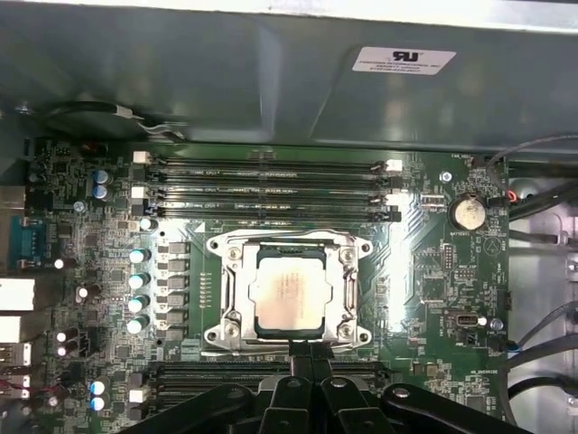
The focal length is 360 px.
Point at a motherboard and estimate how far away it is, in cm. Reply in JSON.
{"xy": [190, 258], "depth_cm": 22.4}
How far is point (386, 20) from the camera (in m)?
0.098
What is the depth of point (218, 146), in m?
0.227
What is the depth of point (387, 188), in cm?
22.2
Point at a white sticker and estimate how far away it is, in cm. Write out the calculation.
Position in the image: (374, 59)
Opposite edges: (357, 58), (446, 63)
Size in pixels = sqrt((446 - 357)**2 + (63 - 58)**2) = 89 px
Physical size ~ 3.1 cm
Depth = focal length * physical size / size in pixels = 360 * 3.1 / 89 = 12.5 cm
